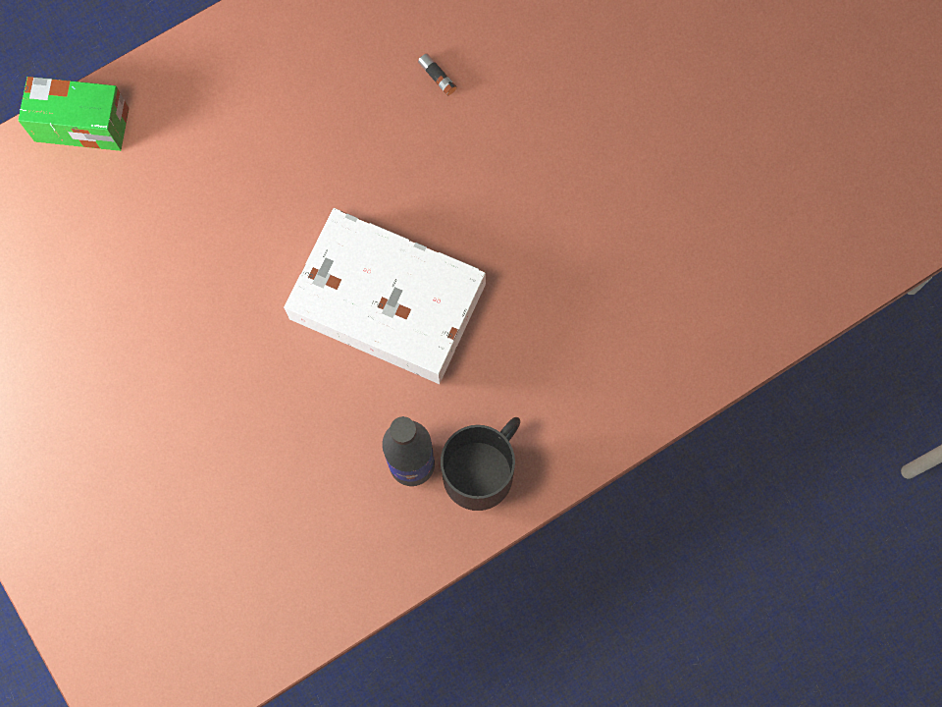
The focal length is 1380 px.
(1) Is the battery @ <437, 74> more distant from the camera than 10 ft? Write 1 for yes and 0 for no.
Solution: 0
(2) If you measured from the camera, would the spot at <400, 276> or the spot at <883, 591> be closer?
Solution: the spot at <400, 276>
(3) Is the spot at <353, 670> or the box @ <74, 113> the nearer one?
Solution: the box @ <74, 113>
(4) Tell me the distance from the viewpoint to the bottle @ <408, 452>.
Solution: ~5.3 ft
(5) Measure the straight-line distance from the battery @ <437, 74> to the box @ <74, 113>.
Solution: ~1.6 ft
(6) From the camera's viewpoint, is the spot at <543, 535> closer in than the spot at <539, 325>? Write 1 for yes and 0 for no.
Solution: 0
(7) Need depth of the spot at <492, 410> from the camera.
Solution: ~6.0 ft
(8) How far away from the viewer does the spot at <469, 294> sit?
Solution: ~5.9 ft
